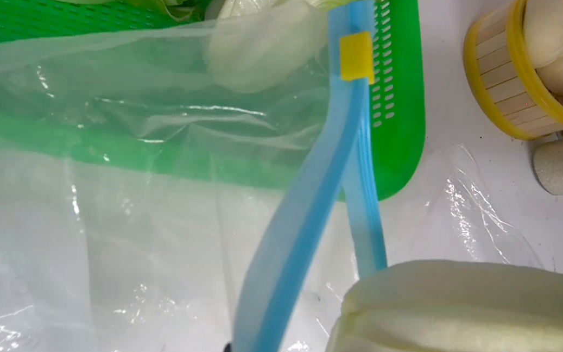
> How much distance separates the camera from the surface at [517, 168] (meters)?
0.483 m
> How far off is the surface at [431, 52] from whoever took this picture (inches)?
17.9 in
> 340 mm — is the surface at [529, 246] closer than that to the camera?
no
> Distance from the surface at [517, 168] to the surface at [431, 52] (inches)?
6.7 in
